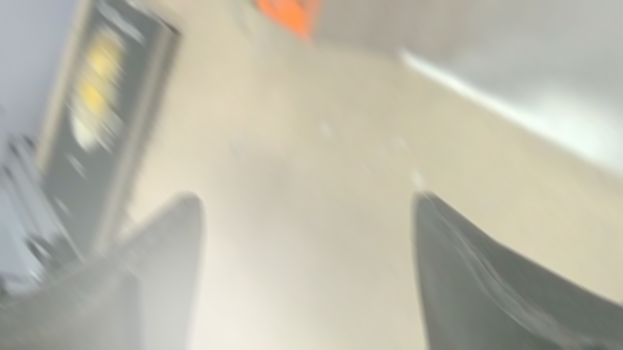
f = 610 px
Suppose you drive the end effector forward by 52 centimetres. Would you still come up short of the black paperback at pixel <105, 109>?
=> No.
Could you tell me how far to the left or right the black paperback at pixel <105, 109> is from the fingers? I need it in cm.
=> left by 18.0
